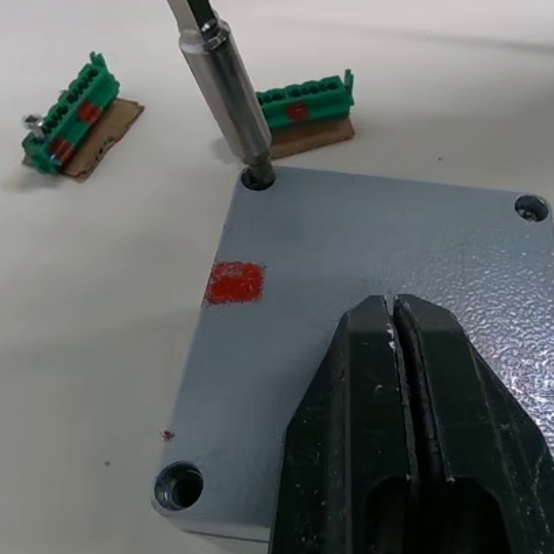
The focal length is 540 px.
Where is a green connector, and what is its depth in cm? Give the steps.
Location: (304, 102)
Opposite edges: (304, 83), (314, 120)
Apparent size = √((314 − 304)² + (120 − 83)²) = 38 px
True size ≈ 1.4 cm
Depth = focal length × true size ÷ apparent size = 540 × 1.4 ÷ 38 = 19.9 cm
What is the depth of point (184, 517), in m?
0.082
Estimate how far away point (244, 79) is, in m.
0.096
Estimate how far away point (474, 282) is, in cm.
10.7
